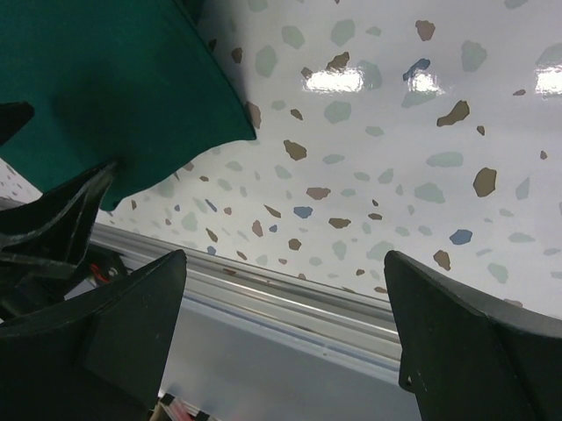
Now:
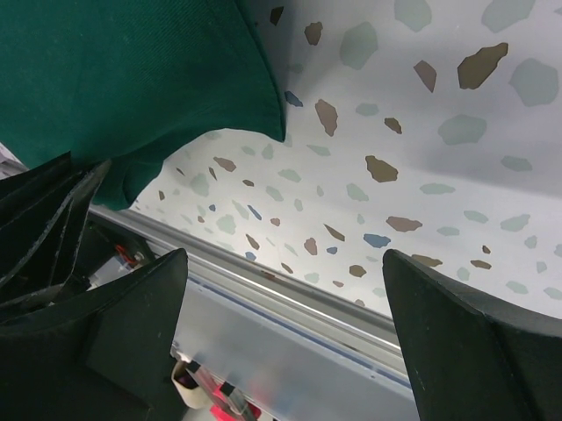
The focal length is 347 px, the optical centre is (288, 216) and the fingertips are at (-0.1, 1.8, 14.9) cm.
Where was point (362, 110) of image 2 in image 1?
[275, 106]
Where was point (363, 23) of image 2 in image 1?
[266, 46]
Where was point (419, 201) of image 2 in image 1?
[324, 171]
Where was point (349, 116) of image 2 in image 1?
[267, 111]
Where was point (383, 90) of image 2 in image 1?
[285, 90]
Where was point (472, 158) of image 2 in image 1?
[349, 131]
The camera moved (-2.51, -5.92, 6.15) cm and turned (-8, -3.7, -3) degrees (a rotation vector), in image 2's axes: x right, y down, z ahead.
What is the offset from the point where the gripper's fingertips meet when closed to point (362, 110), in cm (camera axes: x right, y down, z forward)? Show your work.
In image 1: (275, 106)
Lens distortion: small
Without the rotation = (275, 106) rotated by (8, 3.7, 3) degrees = (305, 50)
Disparity in y = 50 - 110 = -60 px
Pixels from centre = 50 - 216 = -166 px
Depth = (focal length · move down - pixels from centre · move ahead) / disparity = (347 · (-5.92) - (-166) · 6.15) / (-60) = (-2054.24 - (-1020.9)) / (-60) = -1033.34 / (-60) = 17.2 cm
Right of the camera = (x - centre x) · depth / focal length = (362 - 288) · 17.2 / 347 = 3.7 cm
Down from the camera = (y - centre y) · depth / focal length = (110 - 216) · 17.2 / 347 = -5.3 cm
Offset = (right, down, depth) - fingertips = (3.7, -5.3, 17.2) - (-0.1, 1.8, 14.9) = (3.8, -7.1, 2.3) cm
If I closed now, would that point be between the fingertips? no
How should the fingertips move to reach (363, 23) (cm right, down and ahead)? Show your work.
In image 1: (266, 46)
Lens distortion: small
Without the rotation = (266, 46) rotated by (8, 3.7, 3) degrees = (299, -19)
Disparity in x = 299 - 363 = -64 px
Pixels from centre = 299 - 288 = 11 px
Depth = (focal length · move right - pixels from centre · move ahead) / disparity = (347 · (-2.51) - 11 · 6.15) / (-64) = (-870.97 - 67.65) / (-64) = -938.62 / (-64) = 14.7 cm
Right of the camera ≈ 3.3 cm
Down from the camera ≈ -8.3 cm
Offset = (right, down, depth) - fingertips = (3.3, -8.3, 14.7) - (-0.1, 1.8, 14.9) = (3.4, -10.1, -0.2) cm
If I closed now, would that point be between the fingertips? no
